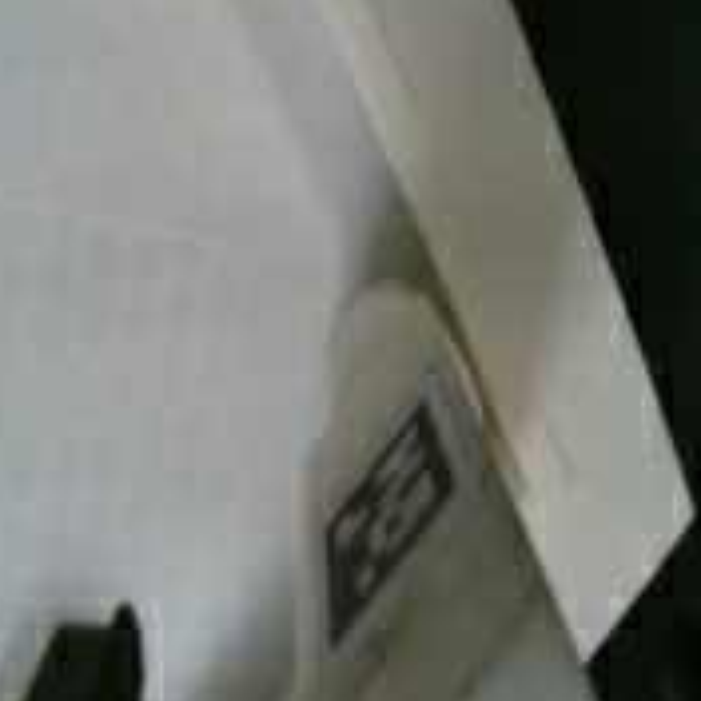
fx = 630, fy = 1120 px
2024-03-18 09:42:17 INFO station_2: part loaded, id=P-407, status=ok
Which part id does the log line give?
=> The log line gives part id P-407.
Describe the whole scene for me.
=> A blurry close-up shows a pale, rounded part with a black and white square-patterned marker on it, next to a long off-white piece with a squared end. A light grey-white surface with a faint line across it fills the left side, and the right edge is very dark. A small dark shape pokes in at the bottom left.
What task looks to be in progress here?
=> It's not clear, but it may be handling or lining up the off-white piece next to the part with the marker.
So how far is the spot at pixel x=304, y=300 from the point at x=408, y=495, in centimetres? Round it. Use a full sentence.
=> The estimated distance from the point at x=408, y=495 to the spot at pixel x=304, y=300 is 7 cm.
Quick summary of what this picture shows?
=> A blurred close view of a pale rounded part with a black and white marker, beside an off-white piece and a light surface.
